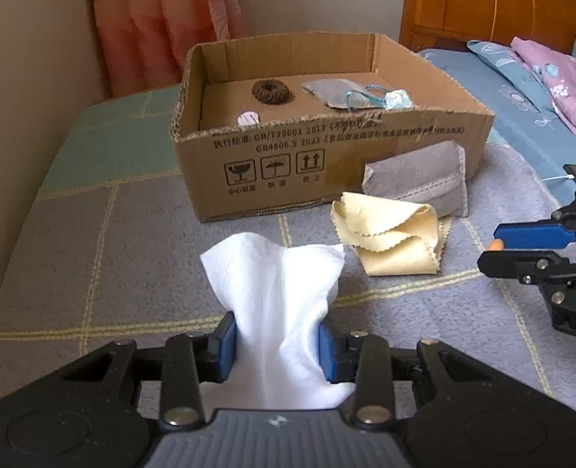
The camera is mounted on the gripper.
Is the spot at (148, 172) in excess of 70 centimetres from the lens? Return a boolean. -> False
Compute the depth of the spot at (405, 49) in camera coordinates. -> About 33.0 centimetres.
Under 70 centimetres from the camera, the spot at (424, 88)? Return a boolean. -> True
